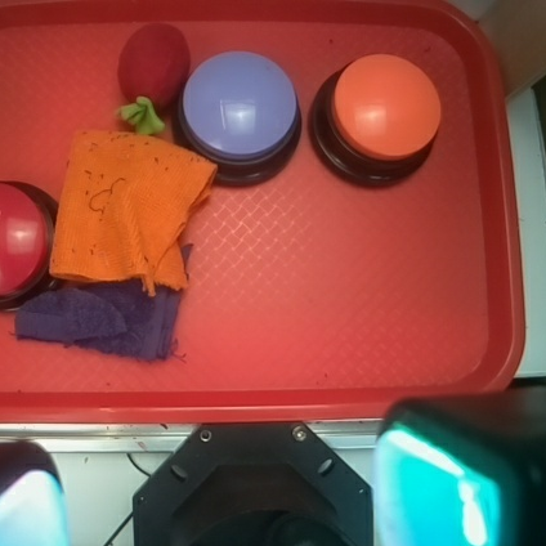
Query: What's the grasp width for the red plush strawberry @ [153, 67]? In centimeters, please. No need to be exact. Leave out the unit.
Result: 4
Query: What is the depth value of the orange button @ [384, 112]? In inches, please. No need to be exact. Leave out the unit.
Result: 10
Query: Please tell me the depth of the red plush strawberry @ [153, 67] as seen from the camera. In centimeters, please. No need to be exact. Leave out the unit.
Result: 26
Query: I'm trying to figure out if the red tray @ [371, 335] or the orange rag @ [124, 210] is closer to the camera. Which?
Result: orange rag
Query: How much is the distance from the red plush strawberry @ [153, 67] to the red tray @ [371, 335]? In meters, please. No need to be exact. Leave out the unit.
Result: 0.22
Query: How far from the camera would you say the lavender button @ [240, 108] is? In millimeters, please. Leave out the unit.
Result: 254
